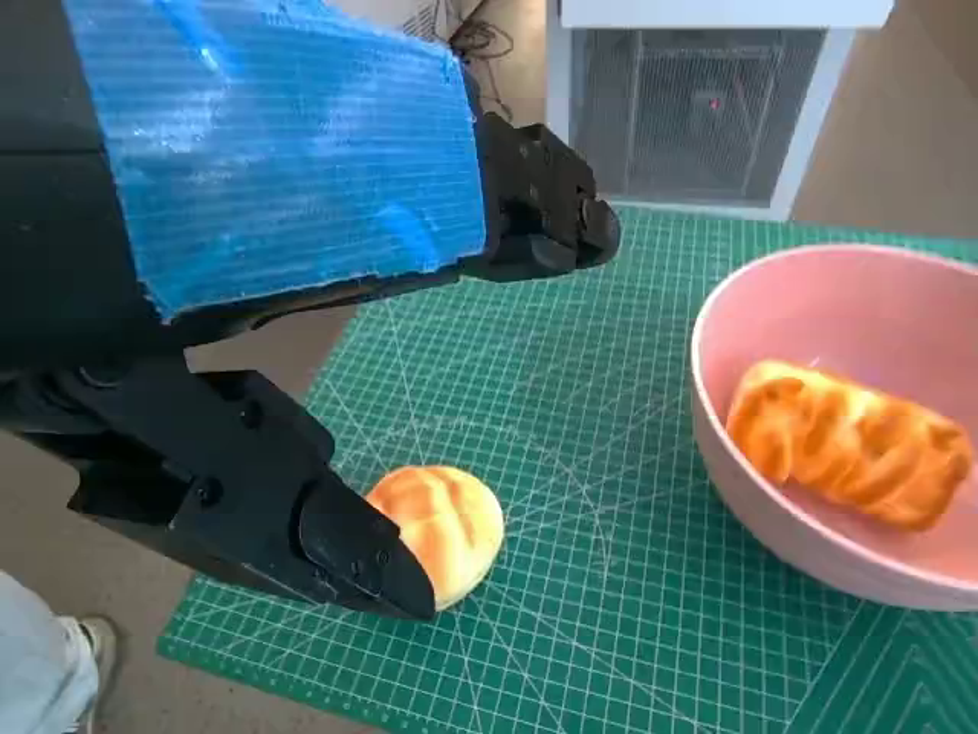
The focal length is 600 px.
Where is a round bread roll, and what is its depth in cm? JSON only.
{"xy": [446, 513], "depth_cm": 29.0}
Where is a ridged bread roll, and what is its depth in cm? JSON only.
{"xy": [874, 451], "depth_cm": 27.4}
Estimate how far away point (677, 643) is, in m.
0.285
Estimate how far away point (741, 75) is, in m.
1.252
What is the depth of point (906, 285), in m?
0.327
